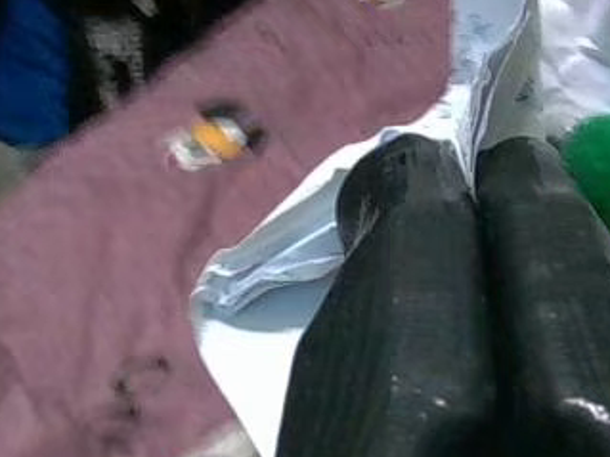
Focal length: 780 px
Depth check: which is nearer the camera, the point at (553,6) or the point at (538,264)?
Looks like the point at (538,264).
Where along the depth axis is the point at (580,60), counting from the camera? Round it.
Close to 0.12 metres.
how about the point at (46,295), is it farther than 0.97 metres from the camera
No.
